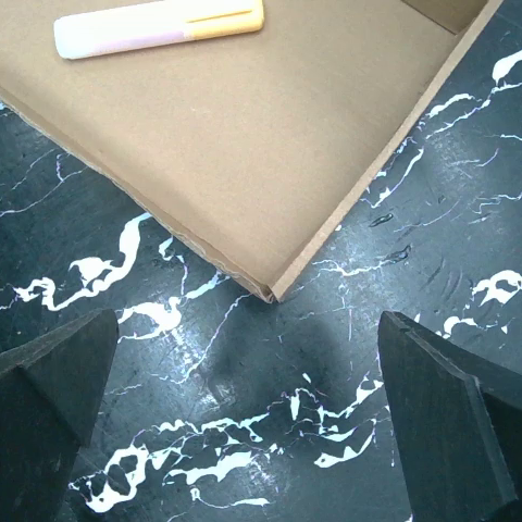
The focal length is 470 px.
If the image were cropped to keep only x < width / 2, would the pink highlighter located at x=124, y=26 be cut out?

no

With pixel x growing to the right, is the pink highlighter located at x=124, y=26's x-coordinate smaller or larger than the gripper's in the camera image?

smaller

